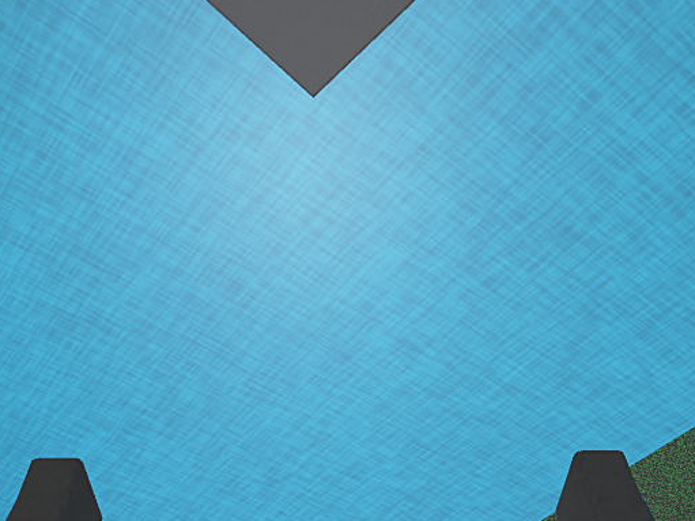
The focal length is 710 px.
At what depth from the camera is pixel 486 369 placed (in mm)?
375

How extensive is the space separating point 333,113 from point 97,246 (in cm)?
12.8

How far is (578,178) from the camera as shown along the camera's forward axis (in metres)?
0.30

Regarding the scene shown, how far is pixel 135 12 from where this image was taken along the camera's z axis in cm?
26.0

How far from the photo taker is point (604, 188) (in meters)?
0.31

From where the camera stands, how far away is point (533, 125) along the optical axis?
0.29 meters

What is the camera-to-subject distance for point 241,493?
44.0cm

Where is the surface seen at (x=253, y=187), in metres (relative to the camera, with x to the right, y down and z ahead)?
(-0.041, -0.032, 0.306)

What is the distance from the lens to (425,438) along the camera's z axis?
41.0 centimetres

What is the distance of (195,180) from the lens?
0.30 m

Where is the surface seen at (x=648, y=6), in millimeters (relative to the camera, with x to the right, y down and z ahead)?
(111, -94, 260)

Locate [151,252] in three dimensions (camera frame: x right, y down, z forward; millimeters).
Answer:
(-91, -4, 327)

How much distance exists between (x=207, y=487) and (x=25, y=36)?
11.22 inches

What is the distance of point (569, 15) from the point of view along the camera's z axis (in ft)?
0.86
